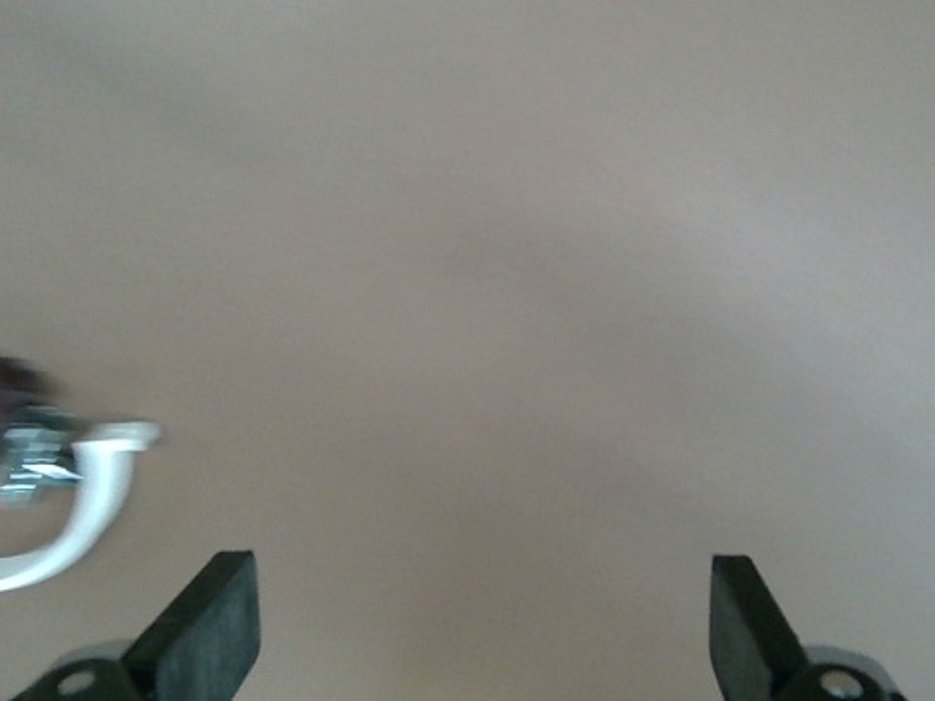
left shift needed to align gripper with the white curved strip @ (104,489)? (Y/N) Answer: Y
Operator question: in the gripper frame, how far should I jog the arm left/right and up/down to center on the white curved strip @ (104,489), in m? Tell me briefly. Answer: The gripper should go 0.233m to the left and 0.065m down.
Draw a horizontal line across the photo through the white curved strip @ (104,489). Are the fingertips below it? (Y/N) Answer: Y.
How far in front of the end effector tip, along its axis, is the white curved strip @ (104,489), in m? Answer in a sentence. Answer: The remaining forward travel before the fingers are even with the white curved strip @ (104,489) is 0.265m.
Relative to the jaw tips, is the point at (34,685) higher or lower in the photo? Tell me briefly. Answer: The point at (34,685) is lower in the photo.
